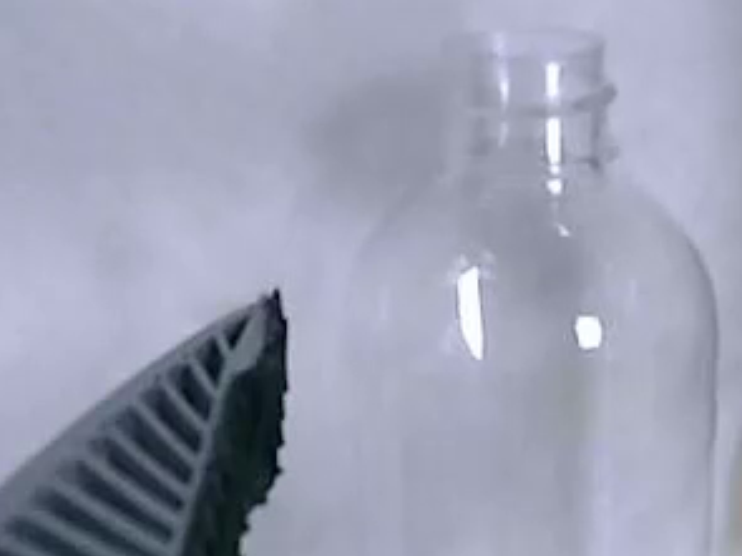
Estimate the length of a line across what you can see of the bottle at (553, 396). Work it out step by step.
Physical size ≈ 4.8 cm
Endpoints: (360, 396), (710, 396)
Size in the image = 710 - 360 = 350 px
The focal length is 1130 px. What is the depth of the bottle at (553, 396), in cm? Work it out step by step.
Distance from the camera = focal length × physical size / size in the image = 1130 × 4.8 / 350 = 15.5 cm
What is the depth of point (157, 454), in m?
0.105
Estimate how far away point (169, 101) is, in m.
0.146
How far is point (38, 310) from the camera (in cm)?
15.3
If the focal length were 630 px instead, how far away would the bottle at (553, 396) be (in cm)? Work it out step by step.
Distance from the camera = focal length × physical size / size in the image = 630 × 4.8 / 350 = 8.6 cm
